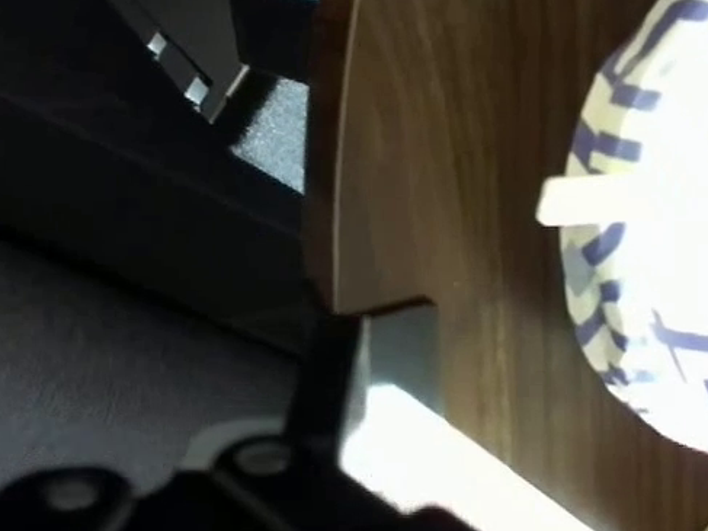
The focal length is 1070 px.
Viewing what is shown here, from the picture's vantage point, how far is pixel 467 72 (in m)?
0.241

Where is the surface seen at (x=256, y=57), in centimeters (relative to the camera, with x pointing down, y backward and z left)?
(-12.4, -63.8, 5.7)

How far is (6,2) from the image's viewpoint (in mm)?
1160

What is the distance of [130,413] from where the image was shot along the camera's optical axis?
102.1cm

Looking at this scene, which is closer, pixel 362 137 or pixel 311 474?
pixel 311 474

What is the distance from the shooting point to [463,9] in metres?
0.235

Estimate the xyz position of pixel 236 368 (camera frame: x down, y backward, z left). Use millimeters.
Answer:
(111, -1171, 125)

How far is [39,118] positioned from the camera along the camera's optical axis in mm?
1219

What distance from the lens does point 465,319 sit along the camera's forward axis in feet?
0.880

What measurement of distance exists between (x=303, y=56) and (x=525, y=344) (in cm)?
35.6

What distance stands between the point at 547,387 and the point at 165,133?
1042mm

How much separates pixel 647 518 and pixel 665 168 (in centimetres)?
14.1

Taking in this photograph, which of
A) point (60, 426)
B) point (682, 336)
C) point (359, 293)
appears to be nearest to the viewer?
point (359, 293)

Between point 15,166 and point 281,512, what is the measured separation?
1.189 metres

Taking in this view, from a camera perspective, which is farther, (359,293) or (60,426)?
(60,426)

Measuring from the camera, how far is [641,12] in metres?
0.250

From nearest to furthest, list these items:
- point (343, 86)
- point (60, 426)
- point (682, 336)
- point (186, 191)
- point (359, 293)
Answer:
point (343, 86)
point (359, 293)
point (682, 336)
point (60, 426)
point (186, 191)

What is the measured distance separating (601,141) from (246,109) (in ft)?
1.550

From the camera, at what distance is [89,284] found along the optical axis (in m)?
1.141

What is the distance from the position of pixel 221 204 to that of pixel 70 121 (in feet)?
0.672

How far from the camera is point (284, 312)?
1.422 metres

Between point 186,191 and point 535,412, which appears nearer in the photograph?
point 535,412

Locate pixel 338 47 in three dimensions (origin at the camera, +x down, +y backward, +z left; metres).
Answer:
(-0.048, -0.233, 0.003)
